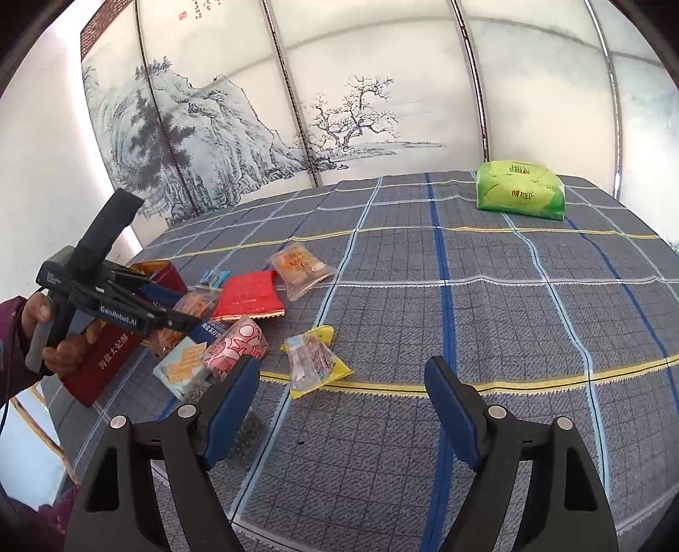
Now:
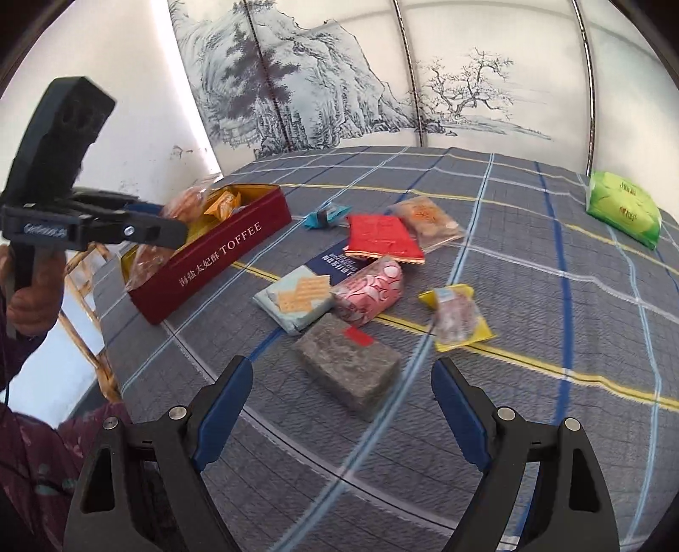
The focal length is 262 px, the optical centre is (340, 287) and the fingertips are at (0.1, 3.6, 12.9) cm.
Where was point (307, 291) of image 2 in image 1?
[189, 360]
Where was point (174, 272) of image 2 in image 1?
[93, 357]
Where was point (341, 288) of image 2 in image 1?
[206, 355]
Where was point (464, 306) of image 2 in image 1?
[315, 350]
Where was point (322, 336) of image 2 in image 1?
[193, 401]
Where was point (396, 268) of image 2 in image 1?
[250, 326]
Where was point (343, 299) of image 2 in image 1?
[207, 365]
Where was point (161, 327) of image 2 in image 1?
[93, 408]
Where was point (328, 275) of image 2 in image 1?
[205, 342]
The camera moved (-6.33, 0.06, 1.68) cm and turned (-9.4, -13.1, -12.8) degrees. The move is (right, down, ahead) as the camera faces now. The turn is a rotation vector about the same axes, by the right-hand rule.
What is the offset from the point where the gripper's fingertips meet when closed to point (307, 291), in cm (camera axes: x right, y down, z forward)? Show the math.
In image 1: (189, 360)
Lens distortion: too large to triangulate
Depth by eye: about 20.6 cm
Right of the camera = (x - centre x) * depth / focal length = (307 - 340) * 20.6 / 262 = -2.6 cm
Down from the camera = (y - centre y) * depth / focal length = (291 - 287) * 20.6 / 262 = 0.3 cm
From the fingertips = (right, down, depth) - fingertips = (-2.6, 0.3, 20.6) - (0.1, 3.6, 12.9) = (-2.7, -3.3, 7.7) cm
Between the fingers? no
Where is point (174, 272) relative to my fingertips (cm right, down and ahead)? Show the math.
In image 1: (93, 357)
Lens distortion: too large to triangulate
Depth by eye: about 24.1 cm
Right of the camera: about -17.9 cm
Down from the camera: about -1.7 cm
From the fingertips = (right, down, depth) - fingertips = (-17.9, -1.7, 24.1) - (0.1, 3.6, 12.9) = (-18.0, -5.3, 11.2) cm
Between the fingers? no
